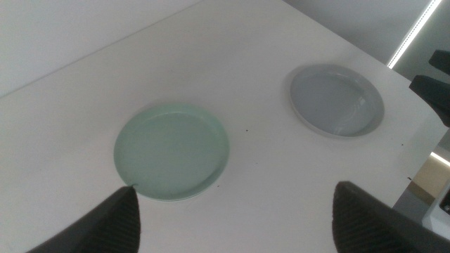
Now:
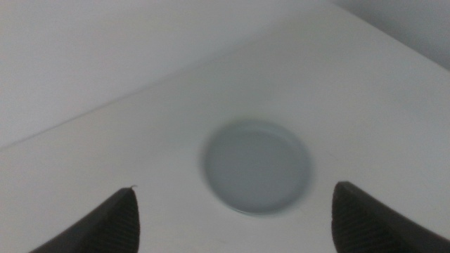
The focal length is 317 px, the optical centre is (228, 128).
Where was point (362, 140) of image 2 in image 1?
[271, 111]
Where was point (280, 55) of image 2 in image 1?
[187, 33]
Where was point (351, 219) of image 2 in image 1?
on the gripper
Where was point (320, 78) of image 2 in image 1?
[228, 54]
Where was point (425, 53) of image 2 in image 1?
[324, 21]
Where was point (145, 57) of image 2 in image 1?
[31, 47]
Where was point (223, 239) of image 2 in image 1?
[144, 231]
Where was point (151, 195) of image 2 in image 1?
[59, 200]
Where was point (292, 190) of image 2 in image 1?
[209, 170]
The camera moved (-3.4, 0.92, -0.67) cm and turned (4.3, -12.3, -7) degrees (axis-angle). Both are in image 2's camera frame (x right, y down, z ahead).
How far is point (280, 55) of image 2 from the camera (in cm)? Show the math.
Same point in image 1: (187, 33)
Lens distortion: small
Corrected for the turn = (187, 33) rotated by (-4.3, 12.3, 7) degrees = (266, 58)
Parallax in x = 266 - 280 = -14 px
Pixels from centre = 266 - 228 = 38 px
Depth = (focal length * move right - pixels from centre * move ahead) / parallax = (317 * (-3.4) - 38 * (-0.67)) / (-14) = (-1077.8 - (-25.46)) / (-14) = -1052.34 / (-14) = 75.2 cm
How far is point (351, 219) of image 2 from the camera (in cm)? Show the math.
Same point in image 1: it moves with the camera, so can't triangulate
Depth by eye: about 10.2 cm
